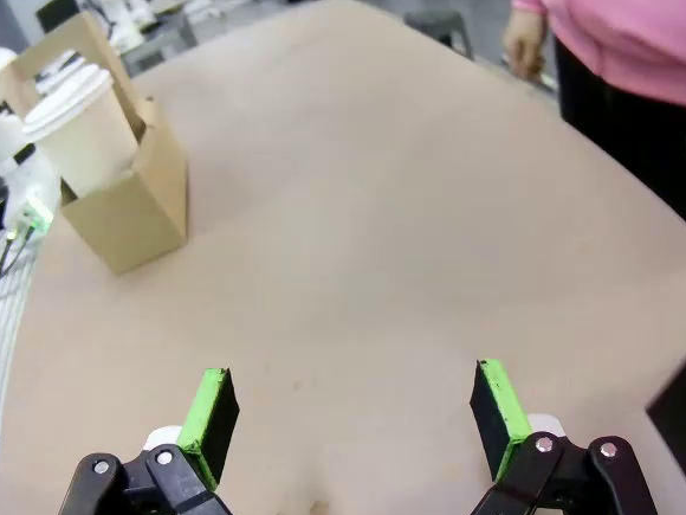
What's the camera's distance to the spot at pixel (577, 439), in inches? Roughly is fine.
7 in
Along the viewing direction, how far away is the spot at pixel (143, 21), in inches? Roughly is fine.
91 in
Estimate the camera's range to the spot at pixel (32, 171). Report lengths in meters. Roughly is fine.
0.69 m
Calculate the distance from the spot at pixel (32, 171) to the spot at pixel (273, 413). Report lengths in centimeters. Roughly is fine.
78 cm
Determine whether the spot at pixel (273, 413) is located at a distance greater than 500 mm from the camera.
Nope
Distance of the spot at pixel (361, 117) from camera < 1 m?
Yep
